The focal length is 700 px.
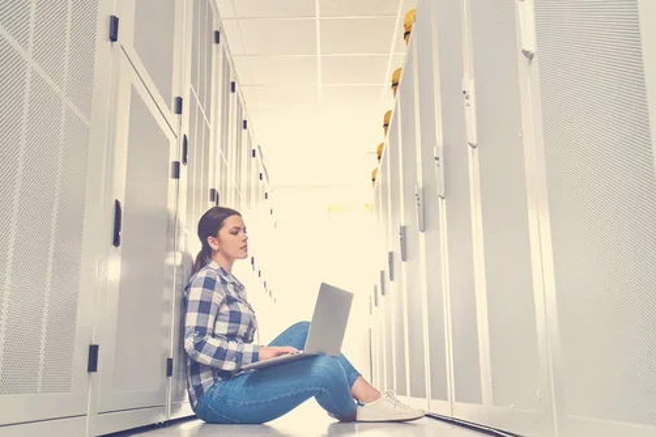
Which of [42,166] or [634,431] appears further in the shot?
[42,166]

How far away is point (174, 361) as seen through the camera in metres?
2.87

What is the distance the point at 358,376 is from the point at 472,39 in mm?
1530

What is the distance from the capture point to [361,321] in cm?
934

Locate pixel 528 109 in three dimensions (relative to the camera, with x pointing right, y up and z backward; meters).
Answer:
(0.48, 0.26, -1.69)

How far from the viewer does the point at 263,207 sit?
729 cm

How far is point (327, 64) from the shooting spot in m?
5.84

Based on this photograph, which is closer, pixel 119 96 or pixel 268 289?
pixel 119 96

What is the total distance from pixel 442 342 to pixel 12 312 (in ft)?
6.13

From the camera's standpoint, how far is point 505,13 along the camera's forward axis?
1882mm

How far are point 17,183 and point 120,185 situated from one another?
0.69 m

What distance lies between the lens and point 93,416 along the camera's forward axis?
73.4 inches

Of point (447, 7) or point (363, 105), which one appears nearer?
point (447, 7)

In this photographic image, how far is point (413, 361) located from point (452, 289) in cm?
119

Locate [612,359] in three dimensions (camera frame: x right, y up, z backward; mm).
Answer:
(512, -253, -1272)

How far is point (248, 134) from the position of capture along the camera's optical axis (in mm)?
5971

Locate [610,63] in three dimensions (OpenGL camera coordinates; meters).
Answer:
(0.50, 0.27, -1.24)

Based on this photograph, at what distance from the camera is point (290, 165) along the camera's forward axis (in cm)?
860

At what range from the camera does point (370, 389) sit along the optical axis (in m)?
2.99

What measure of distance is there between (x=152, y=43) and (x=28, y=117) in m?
1.16

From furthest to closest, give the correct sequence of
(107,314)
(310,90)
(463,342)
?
(310,90) > (463,342) > (107,314)

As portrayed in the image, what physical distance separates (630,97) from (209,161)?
113 inches

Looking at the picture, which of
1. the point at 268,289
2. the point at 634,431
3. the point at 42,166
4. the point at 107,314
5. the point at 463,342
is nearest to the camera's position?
the point at 634,431
